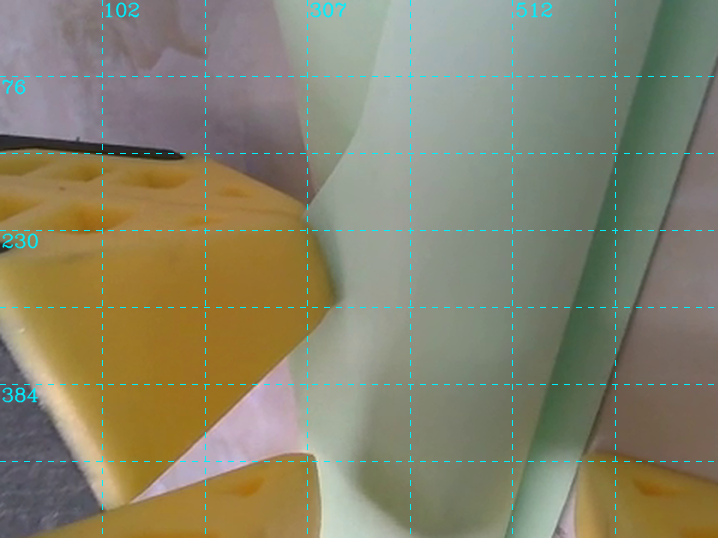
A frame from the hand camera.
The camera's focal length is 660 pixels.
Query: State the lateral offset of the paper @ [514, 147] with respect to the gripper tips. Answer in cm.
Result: right by 0.7
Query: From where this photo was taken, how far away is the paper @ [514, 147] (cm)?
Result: 7.5
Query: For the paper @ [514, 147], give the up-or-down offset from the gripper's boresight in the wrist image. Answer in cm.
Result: up by 4.9
